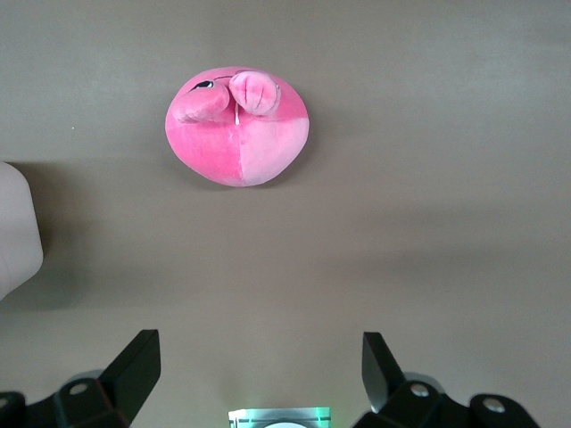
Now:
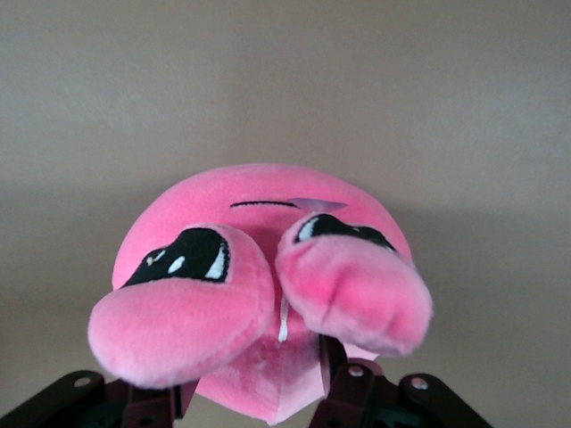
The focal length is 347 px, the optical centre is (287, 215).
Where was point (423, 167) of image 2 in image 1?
[318, 67]
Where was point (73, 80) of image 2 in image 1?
[128, 38]
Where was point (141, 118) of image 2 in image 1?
[165, 55]
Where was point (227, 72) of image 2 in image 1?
[207, 25]
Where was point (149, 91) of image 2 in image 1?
[168, 40]
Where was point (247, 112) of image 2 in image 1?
[221, 46]
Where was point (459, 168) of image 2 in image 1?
[338, 65]
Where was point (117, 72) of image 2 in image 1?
[150, 31]
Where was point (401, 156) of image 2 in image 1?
[305, 62]
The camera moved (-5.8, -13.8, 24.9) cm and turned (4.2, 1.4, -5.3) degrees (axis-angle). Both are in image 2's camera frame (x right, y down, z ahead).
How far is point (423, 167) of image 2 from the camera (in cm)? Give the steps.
Same point in image 1: (318, 67)
Lens distortion: small
Without the rotation = (318, 67) rotated by (-4.2, -1.4, 5.3) degrees = (321, 99)
Shift in x = 321 - 423 = -102 px
Pixels from centre = 321 - 287 = 34 px
Depth = (focal length * move right - pixels from centre * move ahead) / shift = (347 * (-5.8) - 34 * 24.9) / (-102) = (-2012.6 - 846.6) / (-102) = -2859.2 / (-102) = 28.0 cm
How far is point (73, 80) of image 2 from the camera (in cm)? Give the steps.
Same point in image 1: (128, 38)
Lens distortion: small
Without the rotation = (128, 38) rotated by (-4.2, -1.4, 5.3) degrees = (139, 53)
Shift in x = 139 - 73 = 66 px
Pixels from centre = 139 - 287 = -148 px
Depth = (focal length * move right - pixels from centre * move ahead) / shift = (347 * (-5.8) - (-148) * 24.9) / 66 = (-2012.6 - (-3685.2)) / 66 = 1672.6 / 66 = 25.3 cm
